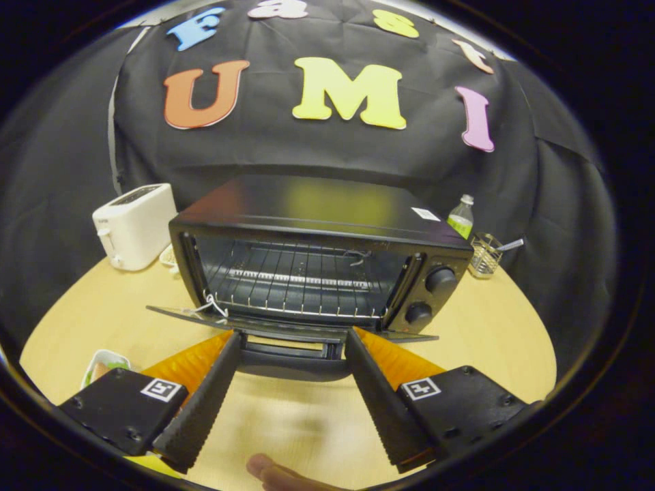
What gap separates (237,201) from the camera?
0.804ft

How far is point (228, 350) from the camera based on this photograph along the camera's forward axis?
10.5 centimetres

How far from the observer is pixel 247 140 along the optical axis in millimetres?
537

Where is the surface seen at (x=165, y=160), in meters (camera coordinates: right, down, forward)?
(-0.502, -0.325, 0.526)

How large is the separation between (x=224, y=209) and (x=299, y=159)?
0.422 meters

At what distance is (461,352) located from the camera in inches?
10.63

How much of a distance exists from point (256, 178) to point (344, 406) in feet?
1.330

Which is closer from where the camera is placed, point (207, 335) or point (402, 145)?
point (207, 335)

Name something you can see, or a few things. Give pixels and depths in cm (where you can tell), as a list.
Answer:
- table (487, 321)
- black toaster oven (322, 231): 19.5 cm
- wire basket (487, 254)
- green-labelled bottle (461, 217): 38.5 cm
- white toaster (136, 226): 31.1 cm

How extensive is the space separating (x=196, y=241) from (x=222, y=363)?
0.171 meters

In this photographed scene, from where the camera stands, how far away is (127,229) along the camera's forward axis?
293 millimetres

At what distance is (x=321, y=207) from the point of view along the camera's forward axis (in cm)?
24.7

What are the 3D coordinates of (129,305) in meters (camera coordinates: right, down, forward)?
(-0.350, 0.122, 0.270)

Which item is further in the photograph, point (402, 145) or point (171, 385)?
point (402, 145)

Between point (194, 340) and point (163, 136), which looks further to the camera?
point (163, 136)

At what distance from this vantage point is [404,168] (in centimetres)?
59.8

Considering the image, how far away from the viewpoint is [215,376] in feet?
0.259

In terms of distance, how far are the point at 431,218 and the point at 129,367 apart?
0.464 meters
